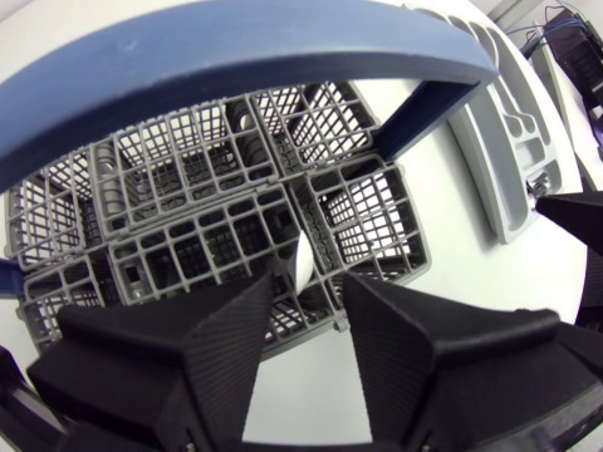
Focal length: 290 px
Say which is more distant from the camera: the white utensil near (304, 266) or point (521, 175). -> point (521, 175)
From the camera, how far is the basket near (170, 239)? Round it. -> 12 centimeters
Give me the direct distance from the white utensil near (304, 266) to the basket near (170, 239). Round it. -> 6 centimeters
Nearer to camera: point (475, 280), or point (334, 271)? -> point (334, 271)
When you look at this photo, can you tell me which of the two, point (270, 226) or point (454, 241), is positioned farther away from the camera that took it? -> point (454, 241)
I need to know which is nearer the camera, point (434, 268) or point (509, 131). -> point (434, 268)
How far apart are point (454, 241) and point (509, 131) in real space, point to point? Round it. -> 22 centimeters
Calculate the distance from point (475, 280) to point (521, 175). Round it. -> 17 centimeters
